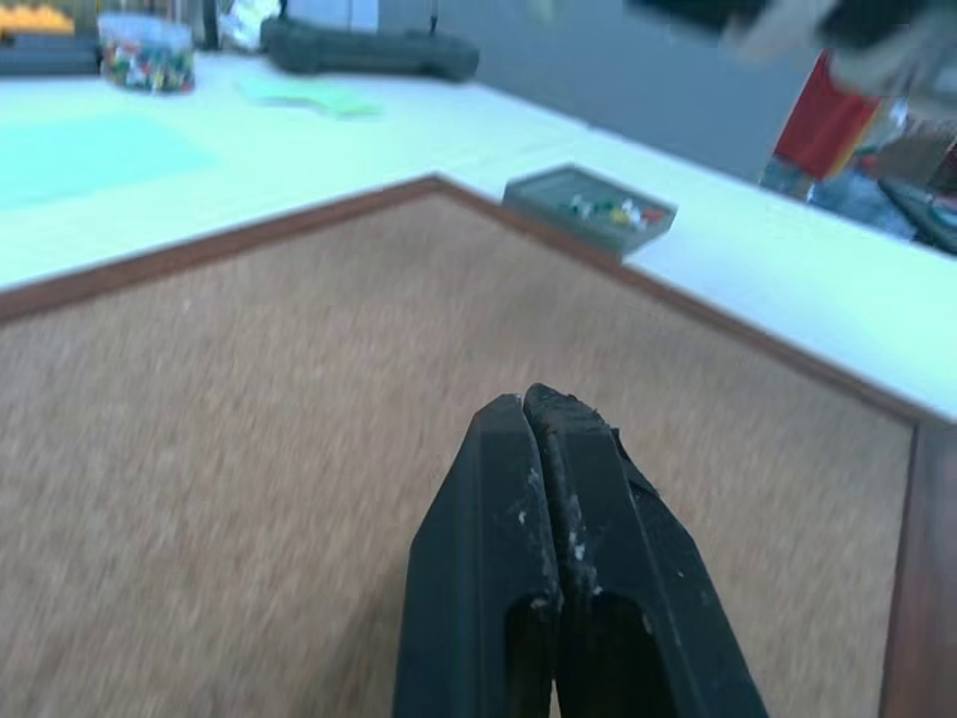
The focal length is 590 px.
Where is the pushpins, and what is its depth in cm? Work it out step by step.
Position in the image: (607, 211)
Endpoints: (568, 202), (662, 219)
Size in the image = √((662 − 568)² + (219 − 202)²) = 96 px
True size ≈ 6.4 cm
Distance = focal length × true size ÷ size in the image = 590 × 6.4 ÷ 96 = 39.3 cm
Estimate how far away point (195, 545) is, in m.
0.140
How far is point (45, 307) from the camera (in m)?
0.196
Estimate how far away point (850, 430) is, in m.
0.231
